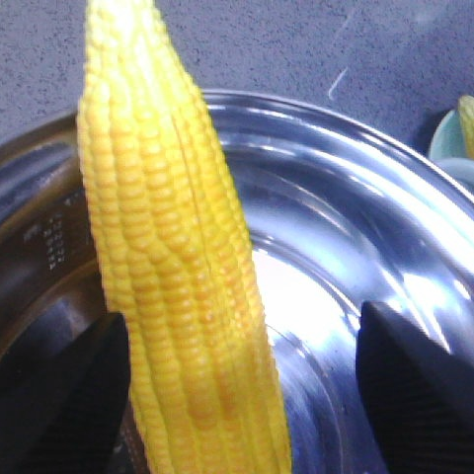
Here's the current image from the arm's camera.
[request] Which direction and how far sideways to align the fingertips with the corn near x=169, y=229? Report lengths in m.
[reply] Left 0.018m.
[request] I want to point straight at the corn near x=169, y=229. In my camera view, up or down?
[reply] Up.
